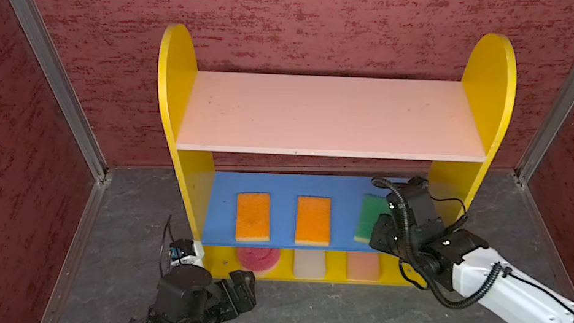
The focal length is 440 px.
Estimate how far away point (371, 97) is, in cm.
79.1
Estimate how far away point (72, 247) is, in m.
1.127
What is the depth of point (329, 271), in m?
1.003
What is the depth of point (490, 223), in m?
1.137
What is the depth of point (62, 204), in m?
1.095
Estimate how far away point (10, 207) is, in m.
0.890
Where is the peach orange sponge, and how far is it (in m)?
(360, 266), 1.001 m
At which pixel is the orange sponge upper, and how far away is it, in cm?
(253, 210), 93.9 cm
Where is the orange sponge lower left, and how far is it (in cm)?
(312, 214), 93.7 cm
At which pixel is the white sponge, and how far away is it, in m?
(309, 264), 0.996 m
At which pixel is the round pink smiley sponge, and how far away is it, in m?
(259, 259), 0.998 m
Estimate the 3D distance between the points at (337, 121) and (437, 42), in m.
0.397
